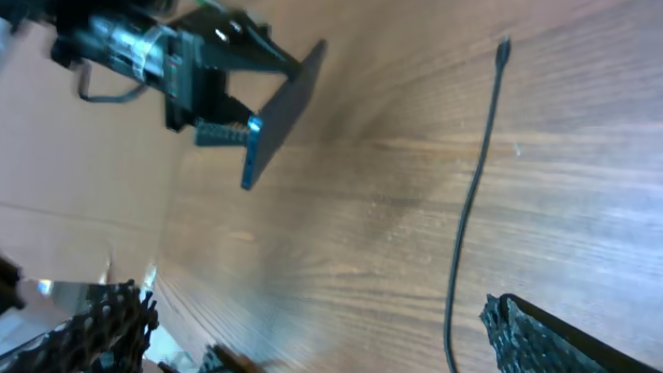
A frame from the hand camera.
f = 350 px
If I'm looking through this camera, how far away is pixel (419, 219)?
38.2 centimetres

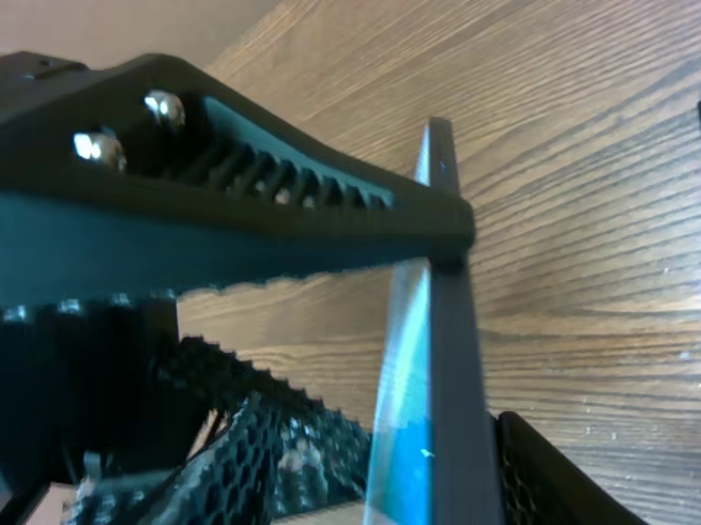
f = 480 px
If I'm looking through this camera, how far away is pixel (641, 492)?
22.0 centimetres

